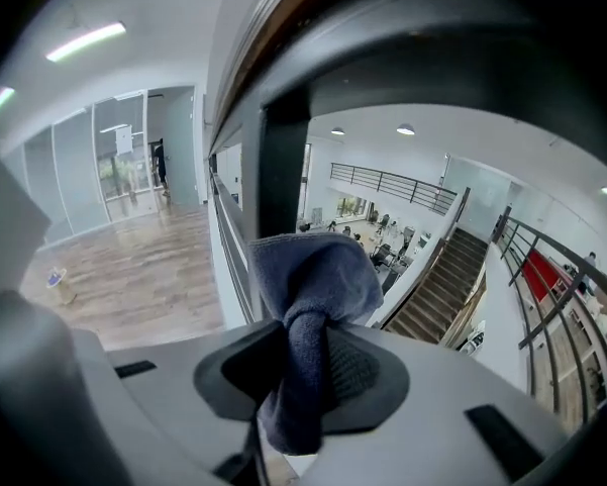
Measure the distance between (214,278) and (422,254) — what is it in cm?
311.8

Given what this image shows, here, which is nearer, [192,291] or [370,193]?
[192,291]

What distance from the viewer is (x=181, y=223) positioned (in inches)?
77.60

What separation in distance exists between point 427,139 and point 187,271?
7.106 m

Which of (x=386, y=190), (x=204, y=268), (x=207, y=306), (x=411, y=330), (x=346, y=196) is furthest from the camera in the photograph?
(x=346, y=196)

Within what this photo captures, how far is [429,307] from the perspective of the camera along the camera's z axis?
9.605 ft

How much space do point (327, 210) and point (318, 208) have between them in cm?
73.5

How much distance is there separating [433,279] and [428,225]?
229.2 centimetres

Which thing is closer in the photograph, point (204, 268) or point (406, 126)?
point (204, 268)

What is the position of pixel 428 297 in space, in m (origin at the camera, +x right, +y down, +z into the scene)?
(3.139, 1.352, 3.071)

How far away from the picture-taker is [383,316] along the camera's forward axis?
2713mm

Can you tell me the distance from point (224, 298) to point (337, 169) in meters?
8.339

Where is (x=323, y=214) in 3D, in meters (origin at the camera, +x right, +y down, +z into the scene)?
(1.253, -1.759, 9.321)

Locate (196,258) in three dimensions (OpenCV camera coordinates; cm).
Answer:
(-107.3, 14.9, 133.7)

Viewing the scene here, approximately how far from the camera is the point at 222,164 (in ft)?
18.248

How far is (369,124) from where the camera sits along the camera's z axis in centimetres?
505.5

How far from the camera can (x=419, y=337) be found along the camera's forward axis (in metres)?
2.643

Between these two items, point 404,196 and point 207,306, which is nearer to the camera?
point 207,306

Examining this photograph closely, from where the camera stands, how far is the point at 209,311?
0.879m

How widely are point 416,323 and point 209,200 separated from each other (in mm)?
5439

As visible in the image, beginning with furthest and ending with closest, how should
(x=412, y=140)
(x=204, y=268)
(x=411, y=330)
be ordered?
(x=412, y=140) > (x=411, y=330) > (x=204, y=268)

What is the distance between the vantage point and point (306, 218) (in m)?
8.872

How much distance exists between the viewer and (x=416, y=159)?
175.43 inches
